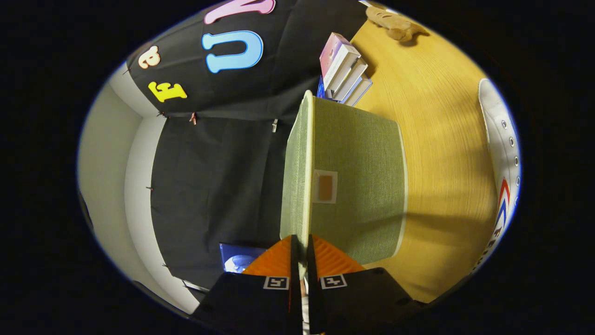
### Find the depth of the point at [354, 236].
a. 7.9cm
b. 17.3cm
b.

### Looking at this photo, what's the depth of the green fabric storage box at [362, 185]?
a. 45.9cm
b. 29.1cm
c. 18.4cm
c.

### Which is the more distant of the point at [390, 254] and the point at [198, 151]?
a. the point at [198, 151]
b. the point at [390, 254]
a.

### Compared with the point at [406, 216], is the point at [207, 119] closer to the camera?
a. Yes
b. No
b.

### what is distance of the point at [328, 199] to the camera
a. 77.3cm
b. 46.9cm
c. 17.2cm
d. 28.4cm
c.

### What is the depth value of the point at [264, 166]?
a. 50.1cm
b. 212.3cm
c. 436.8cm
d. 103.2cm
d.

